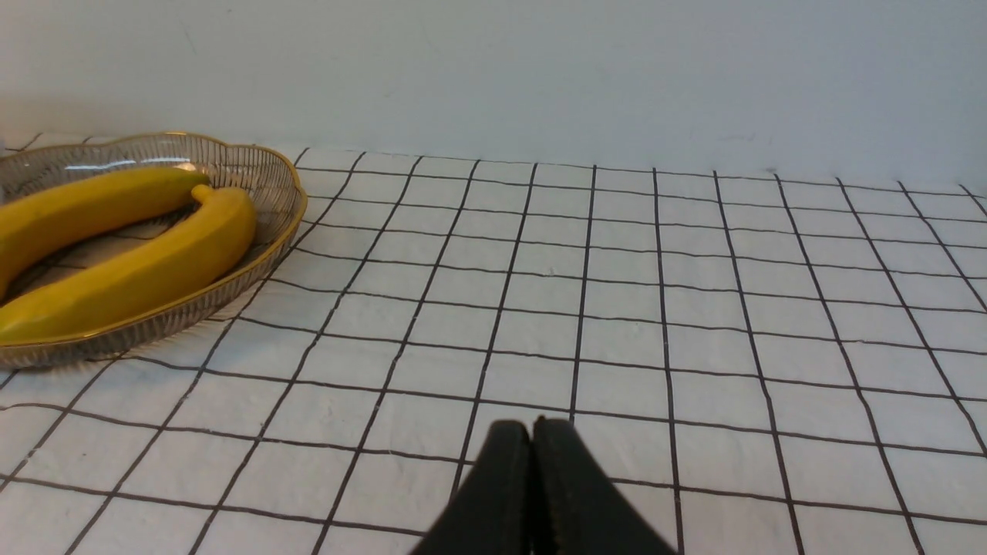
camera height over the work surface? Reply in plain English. It's 24.5 centimetres up.
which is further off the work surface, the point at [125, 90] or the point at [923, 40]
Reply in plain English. It's the point at [923, 40].
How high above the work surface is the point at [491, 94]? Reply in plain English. Its height is 5.5 centimetres.
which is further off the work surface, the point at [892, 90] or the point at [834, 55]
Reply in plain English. It's the point at [834, 55].
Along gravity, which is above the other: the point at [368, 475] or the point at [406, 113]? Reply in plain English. It's the point at [406, 113].
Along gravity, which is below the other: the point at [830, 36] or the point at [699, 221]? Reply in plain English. The point at [699, 221] is lower.
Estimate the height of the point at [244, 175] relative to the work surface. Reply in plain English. Its height is 2.5 centimetres.
